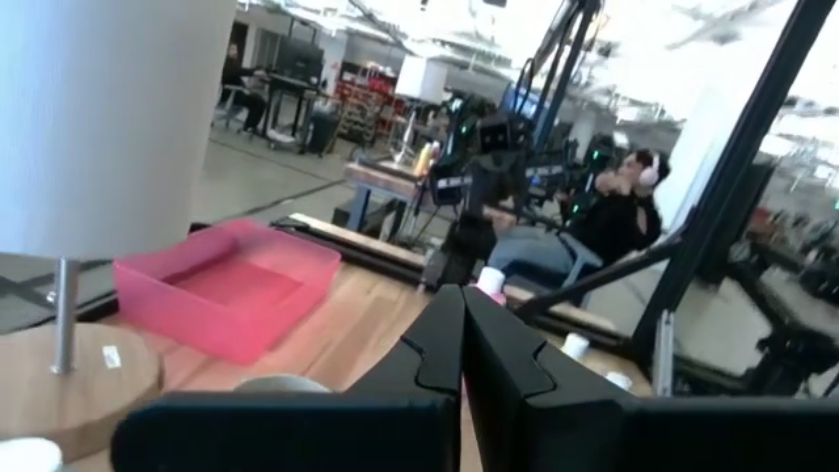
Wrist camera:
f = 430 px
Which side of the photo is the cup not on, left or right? right
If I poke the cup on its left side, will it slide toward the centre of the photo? yes
